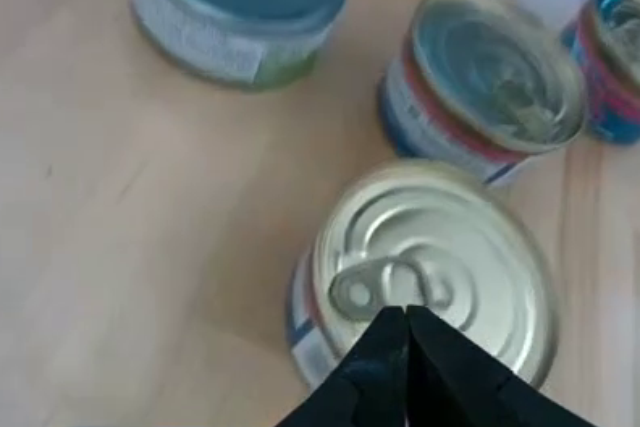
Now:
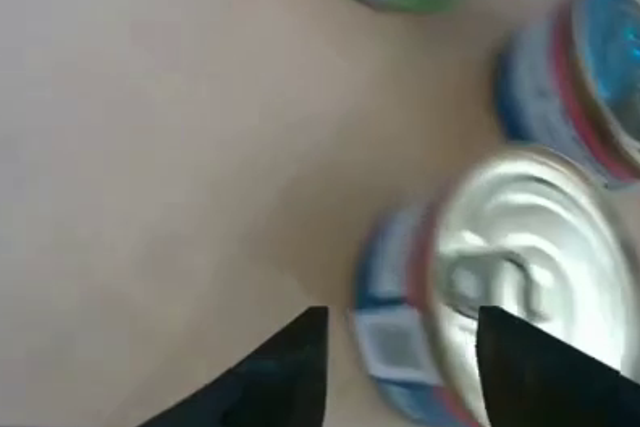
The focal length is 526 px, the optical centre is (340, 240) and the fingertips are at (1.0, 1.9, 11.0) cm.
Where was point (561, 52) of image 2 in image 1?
[413, 76]
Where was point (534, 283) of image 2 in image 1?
[426, 276]
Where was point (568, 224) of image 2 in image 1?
[451, 216]
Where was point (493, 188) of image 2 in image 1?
[366, 208]
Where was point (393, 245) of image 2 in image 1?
[299, 280]
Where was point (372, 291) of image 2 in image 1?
[297, 324]
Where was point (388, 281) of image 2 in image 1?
[301, 312]
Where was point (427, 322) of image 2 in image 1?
[325, 335]
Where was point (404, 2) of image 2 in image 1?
[274, 79]
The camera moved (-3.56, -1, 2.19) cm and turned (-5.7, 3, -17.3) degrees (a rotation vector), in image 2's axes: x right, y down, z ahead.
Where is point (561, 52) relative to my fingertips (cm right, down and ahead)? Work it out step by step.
In image 1: (413, 76)
Lens distortion: small
Corrected for the turn = (413, 76) rotated by (5.7, -3, 17.3) degrees = (442, 45)
Parallax in x = 442 - 561 = -119 px
Pixels from centre = 442 - 340 = 102 px
Depth = (focal length * move right - pixels from centre * move ahead) / parallax = (526 * (-3.56) - 102 * 2.19) / (-119) = (-1872.56 - 223.38) / (-119) = -2095.94 / (-119) = 17.6 cm
Right of the camera = (x - centre x) * depth / focal length = (561 - 340) * 17.6 / 526 = 7.4 cm
Down from the camera = (y - centre y) * depth / focal length = (52 - 240) * 17.6 / 526 = -6.3 cm
From the fingertips = (right, down, depth) - fingertips = (7.4, -6.3, 17.6) - (1.0, 1.9, 11.0) = (6.4, -8.2, 6.6) cm
Is that point where the fingertips would close? no
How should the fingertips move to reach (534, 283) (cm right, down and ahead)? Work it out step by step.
In image 1: (426, 276)
Lens distortion: small
Corrected for the turn = (426, 276) rotated by (5.7, -3, 17.3) degrees = (391, 244)
Parallax in x = 391 - 534 = -143 px
Pixels from centre = 391 - 340 = 51 px
Depth = (focal length * move right - pixels from centre * move ahead) / parallax = (526 * (-3.56) - 51 * 2.19) / (-143) = (-1872.56 - 111.69) / (-143) = -1984.25 / (-143) = 13.9 cm
Right of the camera = (x - centre x) * depth / focal length = (534 - 340) * 13.9 / 526 = 5.1 cm
Down from the camera = (y - centre y) * depth / focal length = (283 - 240) * 13.9 / 526 = 1.1 cm
From the fingertips = (right, down, depth) - fingertips = (5.1, 1.1, 13.9) - (1.0, 1.9, 11.0) = (4.1, -0.8, 2.9) cm
Is that point where the fingertips would close? no
